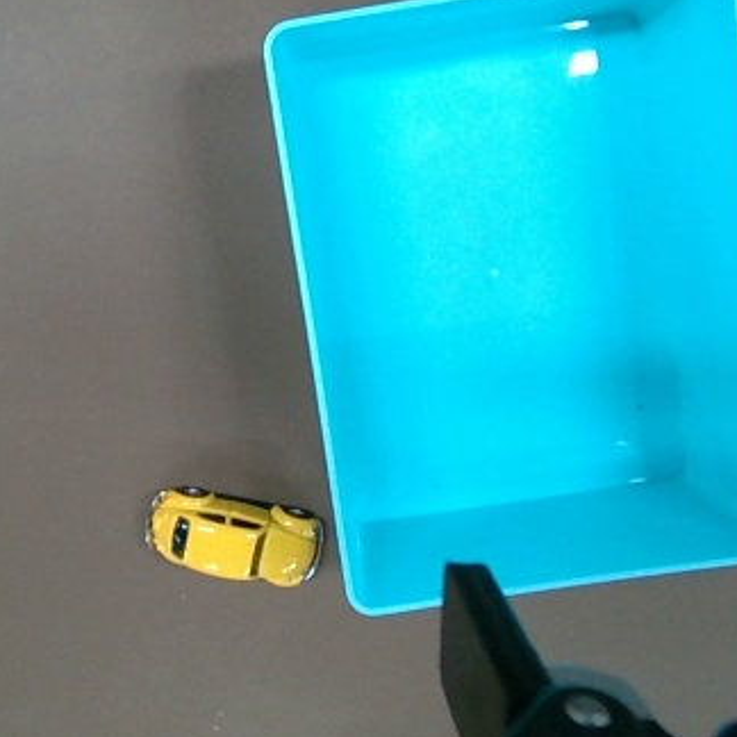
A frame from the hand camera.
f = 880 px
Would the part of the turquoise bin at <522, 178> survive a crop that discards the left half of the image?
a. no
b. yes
b
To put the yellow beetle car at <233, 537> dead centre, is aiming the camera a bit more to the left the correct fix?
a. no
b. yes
b
